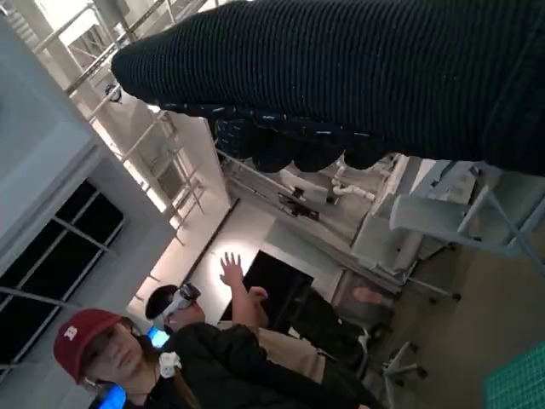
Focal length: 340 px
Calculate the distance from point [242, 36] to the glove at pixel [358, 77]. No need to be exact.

3 cm.

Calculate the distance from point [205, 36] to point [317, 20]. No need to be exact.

3 cm.

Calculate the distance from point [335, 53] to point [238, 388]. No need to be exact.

83 cm.

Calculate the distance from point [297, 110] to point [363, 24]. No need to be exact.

2 cm.

